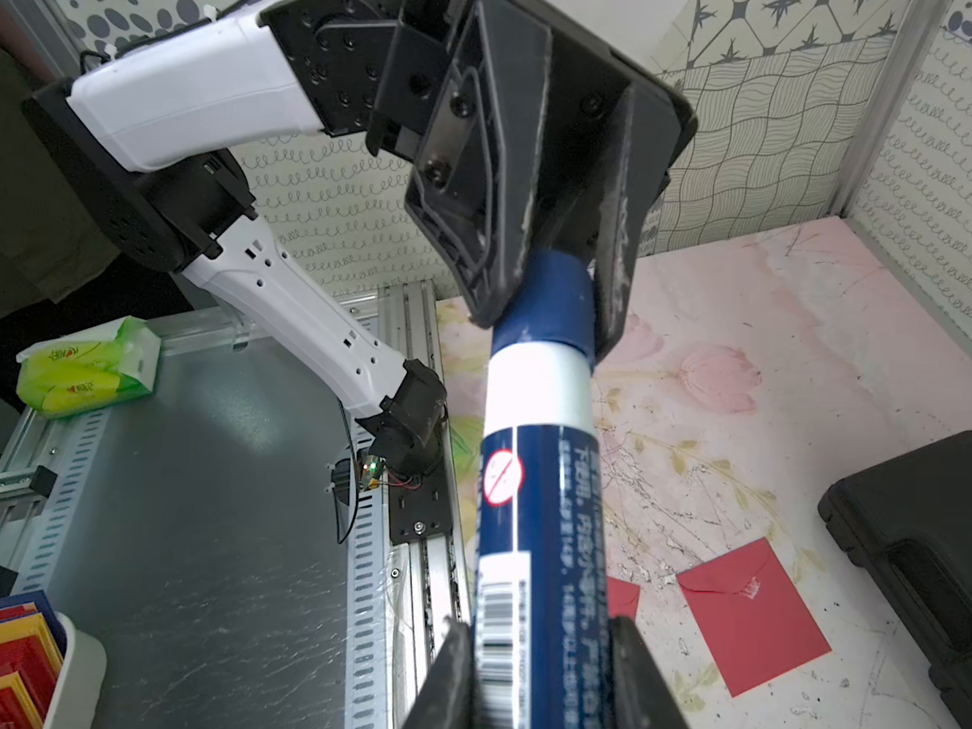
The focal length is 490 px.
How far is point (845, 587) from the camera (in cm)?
50.5
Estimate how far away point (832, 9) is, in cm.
64.3
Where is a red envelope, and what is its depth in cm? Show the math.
Pixel: (757, 623)
Endpoints: (704, 637), (796, 592)
Span in the image = sqrt((796 - 704)^2 + (637 - 592)^2) = 102 px
Actual span ≈ 10.7 cm
Distance = focal length * actual span / span in the image = 490 * 10.7 / 102 = 51.4 cm
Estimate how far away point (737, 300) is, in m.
0.744
